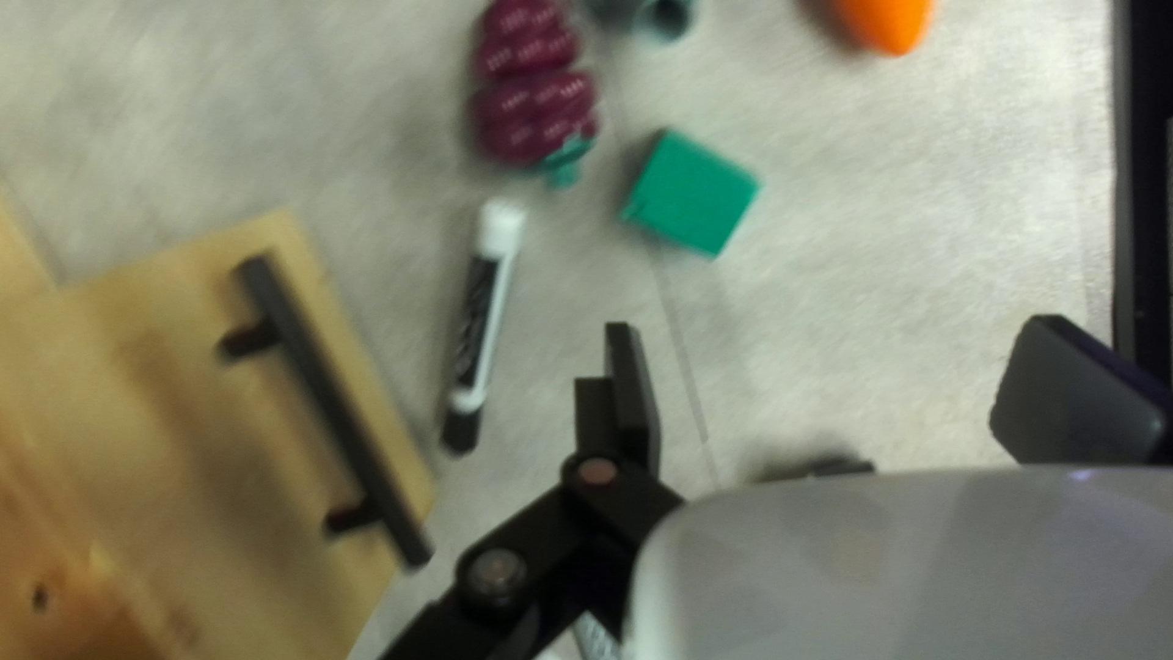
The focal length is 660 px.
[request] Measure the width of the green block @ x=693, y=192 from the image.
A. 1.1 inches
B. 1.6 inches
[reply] B
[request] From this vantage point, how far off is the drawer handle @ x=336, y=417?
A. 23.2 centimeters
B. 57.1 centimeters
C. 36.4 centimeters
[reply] A
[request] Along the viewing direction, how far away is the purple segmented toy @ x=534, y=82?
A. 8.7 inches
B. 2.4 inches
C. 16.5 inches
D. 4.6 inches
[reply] A
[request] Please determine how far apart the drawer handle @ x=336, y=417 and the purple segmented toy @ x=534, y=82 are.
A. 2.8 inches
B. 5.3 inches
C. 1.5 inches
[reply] B
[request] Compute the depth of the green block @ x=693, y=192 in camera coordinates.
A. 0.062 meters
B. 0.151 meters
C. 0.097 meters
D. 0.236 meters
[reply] D
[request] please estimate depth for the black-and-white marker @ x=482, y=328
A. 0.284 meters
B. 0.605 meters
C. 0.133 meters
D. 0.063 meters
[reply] A
